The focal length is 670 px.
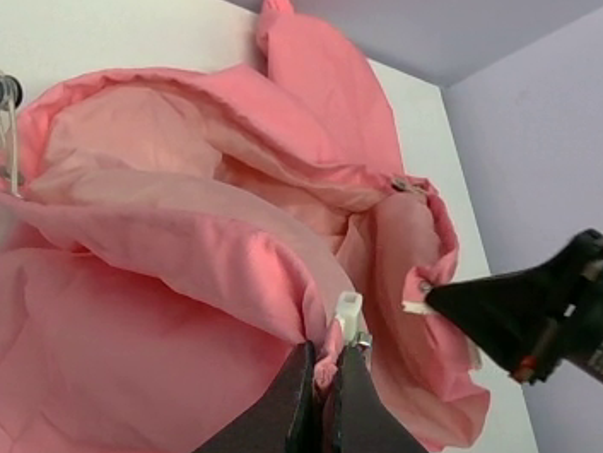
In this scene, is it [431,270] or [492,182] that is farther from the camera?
[492,182]

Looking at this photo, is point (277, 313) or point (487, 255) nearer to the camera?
point (277, 313)

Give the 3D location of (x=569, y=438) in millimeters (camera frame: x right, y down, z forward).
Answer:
(362, 286, 857)

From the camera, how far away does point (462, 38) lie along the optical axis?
85.6cm

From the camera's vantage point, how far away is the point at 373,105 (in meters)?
0.69

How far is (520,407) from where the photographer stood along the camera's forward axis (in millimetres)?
847

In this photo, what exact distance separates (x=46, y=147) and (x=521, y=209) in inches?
28.10

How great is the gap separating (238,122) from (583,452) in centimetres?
67.6

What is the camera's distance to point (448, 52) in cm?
88.5

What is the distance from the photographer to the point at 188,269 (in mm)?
198

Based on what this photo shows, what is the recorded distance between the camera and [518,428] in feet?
2.71

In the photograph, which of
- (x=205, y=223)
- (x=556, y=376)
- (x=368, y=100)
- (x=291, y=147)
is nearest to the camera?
(x=205, y=223)

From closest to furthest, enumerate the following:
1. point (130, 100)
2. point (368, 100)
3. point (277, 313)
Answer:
point (277, 313), point (130, 100), point (368, 100)

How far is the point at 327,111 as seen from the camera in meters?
0.64

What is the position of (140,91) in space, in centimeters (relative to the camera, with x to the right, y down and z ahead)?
(-9.6, -8.1, 42.0)

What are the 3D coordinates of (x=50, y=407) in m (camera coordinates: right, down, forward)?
(-0.112, 0.082, 0.303)

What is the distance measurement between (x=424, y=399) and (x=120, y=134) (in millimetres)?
259

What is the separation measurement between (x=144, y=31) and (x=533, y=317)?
38.6 cm

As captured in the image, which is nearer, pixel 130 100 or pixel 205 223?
pixel 205 223

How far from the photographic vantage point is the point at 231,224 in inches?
7.59

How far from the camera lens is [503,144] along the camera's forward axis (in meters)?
0.94

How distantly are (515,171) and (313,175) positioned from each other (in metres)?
0.52
